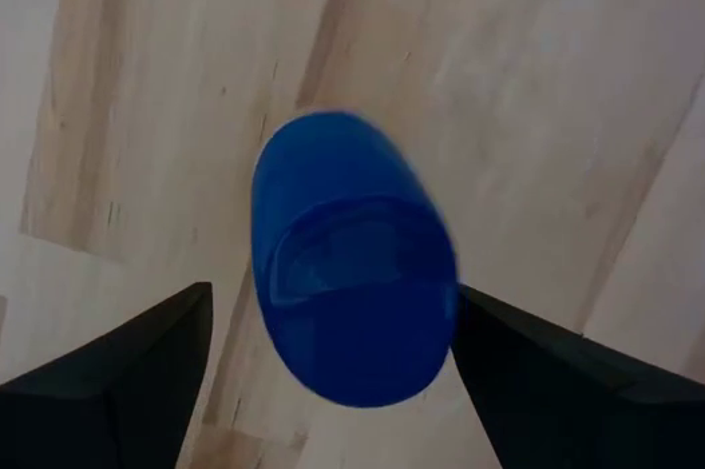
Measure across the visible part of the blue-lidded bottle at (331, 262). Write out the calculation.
Physical span ≈ 3.8 cm
Endpoints: (255, 282), (448, 234)
Apparent span = √((448 - 255)² + (282 - 234)²) = 199 px
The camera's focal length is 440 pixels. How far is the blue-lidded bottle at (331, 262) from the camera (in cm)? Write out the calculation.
Depth = focal length · physical span / apparent span = 440 · 3.8 / 199 = 8.4 cm
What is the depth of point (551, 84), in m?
0.157
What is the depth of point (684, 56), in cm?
15.4
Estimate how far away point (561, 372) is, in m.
0.068
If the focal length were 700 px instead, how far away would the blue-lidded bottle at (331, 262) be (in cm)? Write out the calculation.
Depth = focal length · physical span / apparent span = 700 · 3.8 / 199 = 13.4 cm
